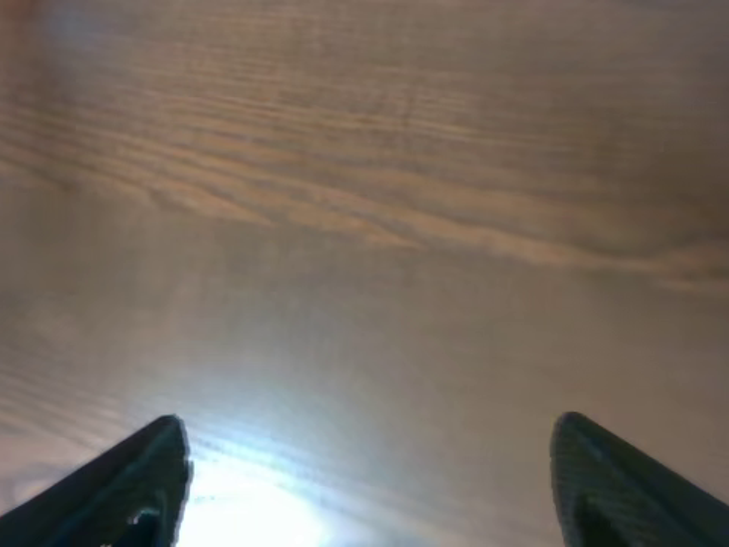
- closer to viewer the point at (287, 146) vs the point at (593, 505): the point at (593, 505)
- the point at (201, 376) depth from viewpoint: 334 mm
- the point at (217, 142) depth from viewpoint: 360 mm
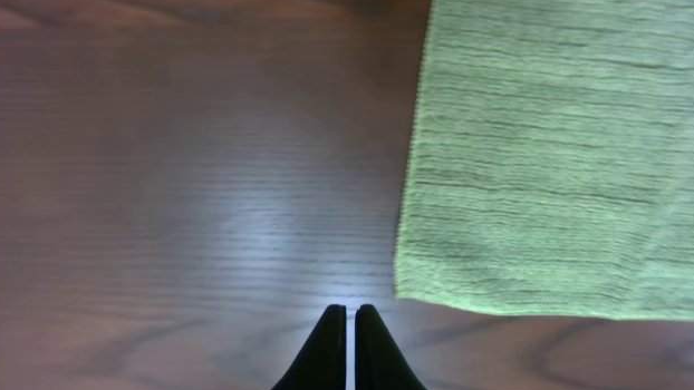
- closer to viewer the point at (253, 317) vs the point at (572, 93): the point at (572, 93)
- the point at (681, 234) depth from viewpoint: 219 mm
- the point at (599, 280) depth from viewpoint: 228 mm
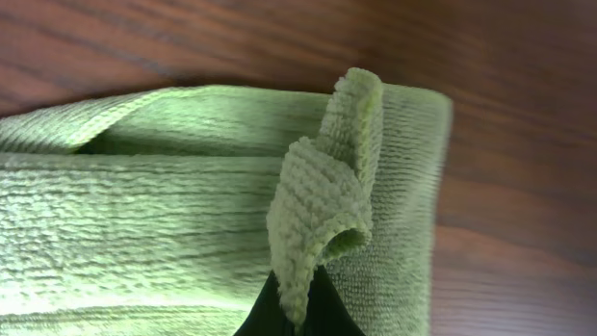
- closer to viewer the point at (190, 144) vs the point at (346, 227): the point at (346, 227)
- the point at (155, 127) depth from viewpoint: 124 mm
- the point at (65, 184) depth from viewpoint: 108 mm
